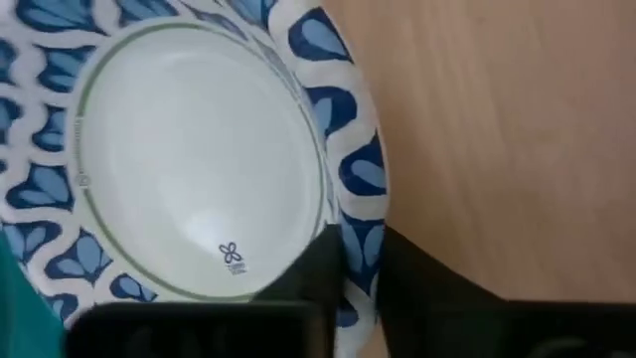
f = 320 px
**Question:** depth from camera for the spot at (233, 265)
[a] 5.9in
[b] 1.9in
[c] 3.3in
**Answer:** a

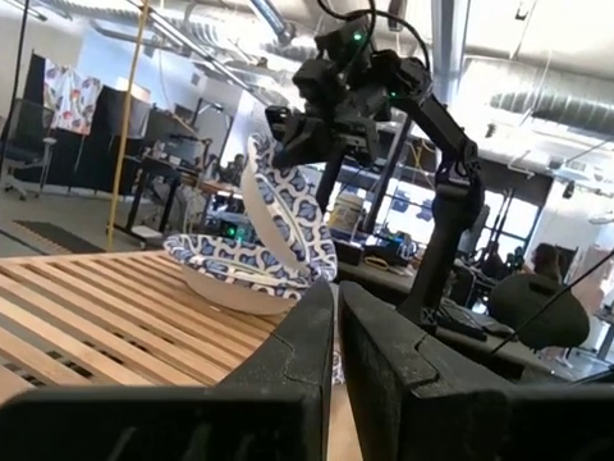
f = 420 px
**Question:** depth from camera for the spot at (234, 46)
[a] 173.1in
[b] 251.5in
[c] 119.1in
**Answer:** a

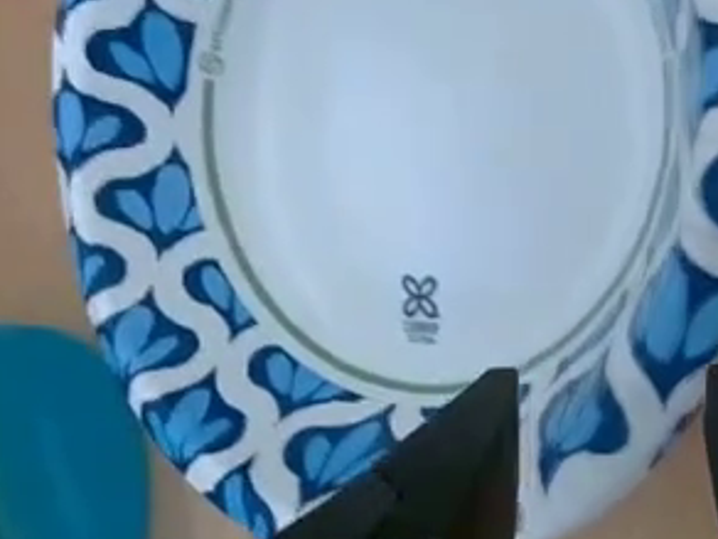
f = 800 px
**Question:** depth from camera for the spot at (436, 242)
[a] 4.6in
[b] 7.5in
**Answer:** b

